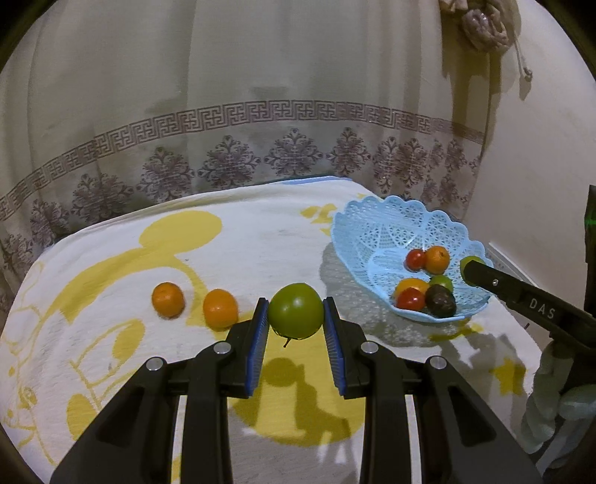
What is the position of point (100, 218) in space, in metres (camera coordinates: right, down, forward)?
(-0.478, -0.066, 0.406)

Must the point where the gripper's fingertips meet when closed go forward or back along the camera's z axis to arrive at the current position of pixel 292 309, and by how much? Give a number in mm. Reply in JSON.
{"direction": "back", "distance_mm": 22}

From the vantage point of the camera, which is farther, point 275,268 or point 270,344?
point 275,268

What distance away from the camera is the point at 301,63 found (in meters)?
0.39

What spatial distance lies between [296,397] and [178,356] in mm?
120

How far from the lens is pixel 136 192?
40.9 centimetres

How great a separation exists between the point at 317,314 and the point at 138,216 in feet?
1.41

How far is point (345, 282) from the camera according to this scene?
0.868 feet

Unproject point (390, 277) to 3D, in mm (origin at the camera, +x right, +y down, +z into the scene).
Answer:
(117, 40, 264)

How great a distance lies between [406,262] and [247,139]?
40.4cm

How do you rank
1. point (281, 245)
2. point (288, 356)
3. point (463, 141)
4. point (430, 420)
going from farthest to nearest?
point (463, 141) > point (281, 245) > point (288, 356) > point (430, 420)

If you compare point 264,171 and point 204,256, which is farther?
point 264,171

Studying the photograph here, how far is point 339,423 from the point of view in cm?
14.2

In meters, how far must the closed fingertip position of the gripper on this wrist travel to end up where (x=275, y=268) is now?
0.16

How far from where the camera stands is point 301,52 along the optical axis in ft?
1.22

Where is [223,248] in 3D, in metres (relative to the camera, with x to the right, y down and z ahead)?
(-0.103, 0.004, 0.316)

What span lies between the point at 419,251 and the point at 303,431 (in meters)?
0.24

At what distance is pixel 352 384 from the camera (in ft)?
0.21

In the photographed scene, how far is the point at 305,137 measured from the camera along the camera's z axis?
0.50 meters

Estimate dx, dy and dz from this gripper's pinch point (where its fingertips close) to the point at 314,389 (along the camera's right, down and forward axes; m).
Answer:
(0.016, 0.089, 0.038)

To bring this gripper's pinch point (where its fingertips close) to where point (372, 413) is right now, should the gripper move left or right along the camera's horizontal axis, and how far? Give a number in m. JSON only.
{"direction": "right", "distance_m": 0.022}

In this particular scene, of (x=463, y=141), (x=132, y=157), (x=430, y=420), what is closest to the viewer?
(x=430, y=420)

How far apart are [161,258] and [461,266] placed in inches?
14.45

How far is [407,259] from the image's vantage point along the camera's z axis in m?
0.27

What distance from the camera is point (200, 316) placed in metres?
0.23

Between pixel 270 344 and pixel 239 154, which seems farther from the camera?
pixel 239 154

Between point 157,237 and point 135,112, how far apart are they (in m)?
0.27
